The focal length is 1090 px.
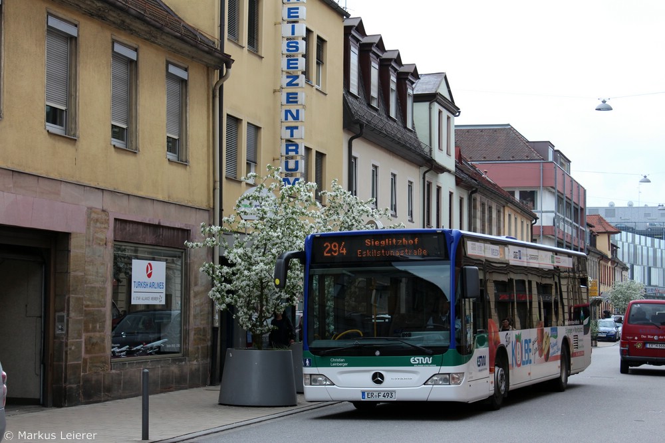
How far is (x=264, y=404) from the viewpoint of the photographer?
706 inches

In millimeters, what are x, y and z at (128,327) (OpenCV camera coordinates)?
(-3689, 1920, 19641)

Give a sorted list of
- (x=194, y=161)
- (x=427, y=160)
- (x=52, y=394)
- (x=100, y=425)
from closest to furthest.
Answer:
1. (x=100, y=425)
2. (x=52, y=394)
3. (x=194, y=161)
4. (x=427, y=160)

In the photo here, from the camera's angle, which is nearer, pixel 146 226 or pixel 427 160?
pixel 146 226

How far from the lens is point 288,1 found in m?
25.7

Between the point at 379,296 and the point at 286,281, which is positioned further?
the point at 286,281

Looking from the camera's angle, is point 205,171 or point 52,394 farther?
point 205,171

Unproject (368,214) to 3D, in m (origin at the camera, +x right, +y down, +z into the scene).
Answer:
(0.73, -0.15, 21.98)

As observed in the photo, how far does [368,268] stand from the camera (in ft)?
51.5

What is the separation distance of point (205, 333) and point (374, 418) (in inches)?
272

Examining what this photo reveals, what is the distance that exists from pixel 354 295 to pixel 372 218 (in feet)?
22.8

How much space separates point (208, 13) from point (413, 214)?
1799 cm

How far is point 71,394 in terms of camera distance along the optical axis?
57.4 feet

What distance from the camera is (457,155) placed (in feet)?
172

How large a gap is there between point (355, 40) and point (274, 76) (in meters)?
8.01

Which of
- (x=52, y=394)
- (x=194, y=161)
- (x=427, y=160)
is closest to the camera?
(x=52, y=394)

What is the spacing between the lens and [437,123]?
140 ft

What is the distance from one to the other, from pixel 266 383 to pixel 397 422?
3171 mm

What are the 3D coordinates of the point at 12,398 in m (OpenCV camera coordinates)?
(-5.15, 2.85, 17.56)

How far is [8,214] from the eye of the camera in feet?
52.5

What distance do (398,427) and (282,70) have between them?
12.7 meters

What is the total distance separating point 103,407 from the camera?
17.3m

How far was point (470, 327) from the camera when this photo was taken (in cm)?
1570
